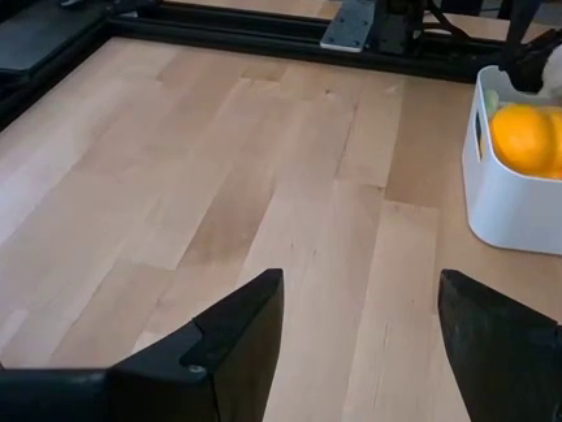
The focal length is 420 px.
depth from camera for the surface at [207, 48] 533 millimeters
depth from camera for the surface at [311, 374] 259 millimeters
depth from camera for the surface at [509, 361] 68 millimeters
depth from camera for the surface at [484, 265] 301 millimeters
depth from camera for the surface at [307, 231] 334 millimeters
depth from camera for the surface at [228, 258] 322 millimeters
